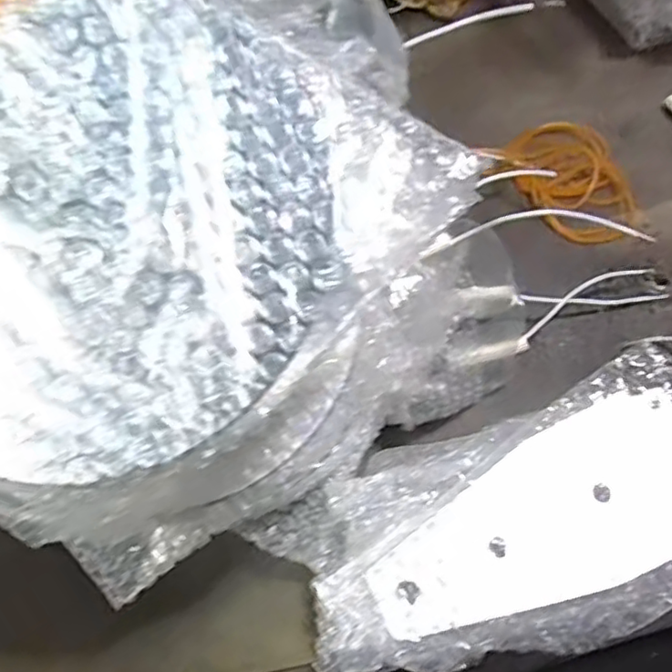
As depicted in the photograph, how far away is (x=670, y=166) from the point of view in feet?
1.15

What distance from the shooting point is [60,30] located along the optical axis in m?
0.16

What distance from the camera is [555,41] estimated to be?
0.40 metres

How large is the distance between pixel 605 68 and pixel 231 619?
374mm

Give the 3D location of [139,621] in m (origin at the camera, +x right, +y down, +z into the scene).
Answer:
(-0.083, 0.121, 0.270)

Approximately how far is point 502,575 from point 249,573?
0.12 m

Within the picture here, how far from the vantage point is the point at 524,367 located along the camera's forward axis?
30.7cm

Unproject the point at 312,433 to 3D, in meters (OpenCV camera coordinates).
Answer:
(-0.006, 0.028, 0.182)

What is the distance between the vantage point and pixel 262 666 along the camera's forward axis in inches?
10.12

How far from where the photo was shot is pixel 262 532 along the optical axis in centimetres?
25.5

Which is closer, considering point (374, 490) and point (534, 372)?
point (374, 490)

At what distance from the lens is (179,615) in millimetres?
269

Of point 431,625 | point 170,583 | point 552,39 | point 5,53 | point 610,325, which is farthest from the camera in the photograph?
point 552,39

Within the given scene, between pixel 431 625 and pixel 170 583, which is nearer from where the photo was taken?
pixel 431 625

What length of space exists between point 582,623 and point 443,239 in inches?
6.15

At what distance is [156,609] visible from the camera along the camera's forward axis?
271 millimetres

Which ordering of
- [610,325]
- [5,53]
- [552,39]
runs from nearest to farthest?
[5,53], [610,325], [552,39]

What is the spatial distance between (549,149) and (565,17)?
0.349ft

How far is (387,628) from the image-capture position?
0.22 metres

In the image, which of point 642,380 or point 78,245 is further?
point 642,380

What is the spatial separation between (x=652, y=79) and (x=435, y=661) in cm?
35.1

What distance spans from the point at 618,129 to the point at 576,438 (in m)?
0.22

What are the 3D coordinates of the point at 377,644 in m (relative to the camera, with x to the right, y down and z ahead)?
(0.015, 0.112, 0.223)
